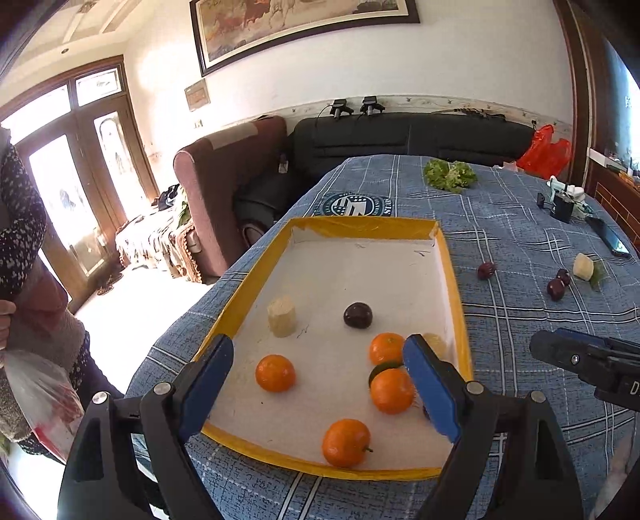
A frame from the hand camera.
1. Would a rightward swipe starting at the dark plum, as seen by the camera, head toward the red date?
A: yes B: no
A
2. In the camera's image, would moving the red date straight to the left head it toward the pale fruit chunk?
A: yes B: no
A
